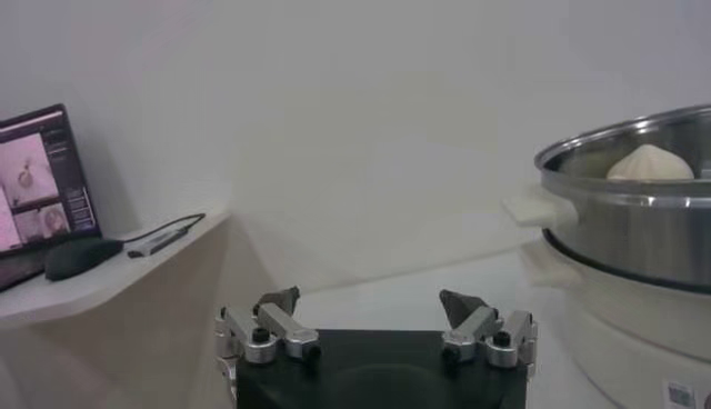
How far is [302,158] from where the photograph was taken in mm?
671

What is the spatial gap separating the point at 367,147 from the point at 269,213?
22.5cm

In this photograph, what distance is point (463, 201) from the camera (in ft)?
2.125

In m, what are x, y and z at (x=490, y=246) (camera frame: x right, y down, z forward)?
(0.241, 0.064, 0.655)

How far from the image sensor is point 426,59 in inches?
24.04

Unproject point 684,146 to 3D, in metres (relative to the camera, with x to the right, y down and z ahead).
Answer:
(0.373, -0.073, 0.412)

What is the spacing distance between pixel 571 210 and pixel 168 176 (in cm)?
68.9

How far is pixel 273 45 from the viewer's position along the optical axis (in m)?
0.637

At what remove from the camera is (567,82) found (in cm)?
59.2

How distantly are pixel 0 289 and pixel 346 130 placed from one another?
21.78 inches

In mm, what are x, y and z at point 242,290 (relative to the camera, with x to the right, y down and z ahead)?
(-229, 162, 742)

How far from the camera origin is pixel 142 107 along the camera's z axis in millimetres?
692

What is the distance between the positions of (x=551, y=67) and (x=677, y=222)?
0.453m

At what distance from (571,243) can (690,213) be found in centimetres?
8.8

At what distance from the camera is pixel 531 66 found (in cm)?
59.4

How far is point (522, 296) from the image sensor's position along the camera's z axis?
509 millimetres

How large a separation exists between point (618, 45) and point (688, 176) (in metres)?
0.314

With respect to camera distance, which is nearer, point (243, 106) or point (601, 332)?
point (601, 332)

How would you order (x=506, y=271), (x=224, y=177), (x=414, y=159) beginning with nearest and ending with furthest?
(x=506, y=271) → (x=414, y=159) → (x=224, y=177)

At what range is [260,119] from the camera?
66.6 cm

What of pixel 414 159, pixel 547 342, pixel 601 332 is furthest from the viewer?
pixel 414 159

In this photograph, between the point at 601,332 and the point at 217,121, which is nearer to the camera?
the point at 601,332
